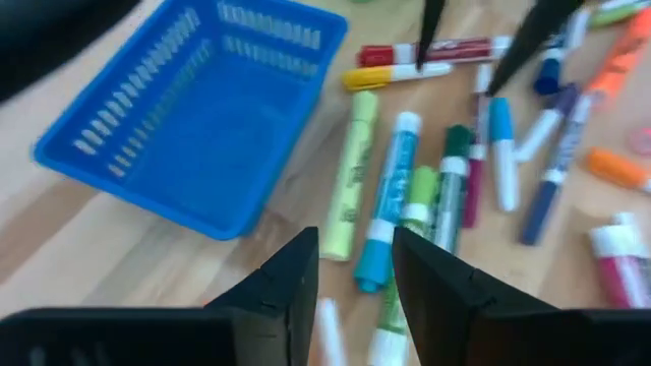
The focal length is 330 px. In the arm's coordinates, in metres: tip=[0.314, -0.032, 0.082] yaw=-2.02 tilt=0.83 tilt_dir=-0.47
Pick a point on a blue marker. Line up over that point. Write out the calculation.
Blue marker: pixel (373, 268)
Spot straight below the gripper: (343, 293)
Offset right in the image ≈ 0.016 m
Offset up in the image ≈ 0.010 m
Image right, in the arm's axes = (cos(yaw), sin(yaw)) = (cos(-2.02), sin(-2.02)) = (-0.434, -0.901)
Image up, in the arm's axes = (-sin(yaw), cos(yaw)) = (0.901, -0.434)
Move = offset right × image right + offset up × image up = 0.016 × (-0.434, -0.901) + 0.010 × (0.901, -0.434) = (0.002, -0.019) m
Goal = tip + move = (0.314, -0.032) + (0.002, -0.019) = (0.316, -0.051) m
Length of the move = √(0.002² + (-0.019)²) = 0.019 m
Lined up to begin with (within 0.02 m)? 0.019 < 0.02, so yes
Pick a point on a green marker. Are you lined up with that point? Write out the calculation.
Green marker: pixel (344, 204)
Spot straight below the gripper: (343, 293)
Offset right in the image ≈ 0.001 m
Offset up in the image ≈ 0.047 m
Image right, in the arm's axes = (cos(yaw), sin(yaw)) = (cos(-2.02), sin(-2.02)) = (-0.434, -0.901)
Image up, in the arm's axes = (-sin(yaw), cos(yaw)) = (0.901, -0.434)
Move = offset right × image right + offset up × image up = 0.001 × (-0.434, -0.901) + 0.047 × (0.901, -0.434) = (0.042, -0.021) m
Goal = tip + move = (0.314, -0.032) + (0.042, -0.021) = (0.356, -0.053) m
Length of the move = √(0.042² + (-0.021)²) = 0.047 m
Lined up (within 0.02 m)? 0.047 ≥ 0.02, so no
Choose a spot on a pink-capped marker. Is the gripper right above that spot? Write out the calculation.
Pink-capped marker: pixel (478, 107)
Spot straight below the gripper: (343, 293)
Offset right in the image ≈ 0.105 m
Offset up in the image ≈ 0.134 m
Image right, in the arm's axes = (cos(yaw), sin(yaw)) = (cos(-2.02), sin(-2.02)) = (-0.434, -0.901)
Image up, in the arm's axes = (-sin(yaw), cos(yaw)) = (0.901, -0.434)
Move = offset right × image right + offset up × image up = 0.105 × (-0.434, -0.901) + 0.134 × (0.901, -0.434) = (0.075, -0.153) m
Goal = tip + move = (0.314, -0.032) + (0.075, -0.153) = (0.389, -0.185) m
Length of the move = √(0.075² + (-0.153)²) = 0.170 m
Lined up (within 0.02 m)? 0.170 ≥ 0.02, so no
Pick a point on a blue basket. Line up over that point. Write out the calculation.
Blue basket: pixel (175, 133)
Spot straight below the gripper: (343, 293)
Offset right in the image ≈ -0.115 m
Offset up in the image ≈ 0.105 m
Image right, in the arm's axes = (cos(yaw), sin(yaw)) = (cos(-2.02), sin(-2.02)) = (-0.434, -0.901)
Image up, in the arm's axes = (-sin(yaw), cos(yaw)) = (0.901, -0.434)
Move = offset right × image right + offset up × image up = -0.115 × (-0.434, -0.901) + 0.105 × (0.901, -0.434) = (0.145, 0.058) m
Goal = tip + move = (0.314, -0.032) + (0.145, 0.058) = (0.459, 0.026) m
Length of the move = √(0.145² + 0.058²) = 0.156 m
Lined up to begin with (within 0.02 m)? 0.156 ≥ 0.02, so no
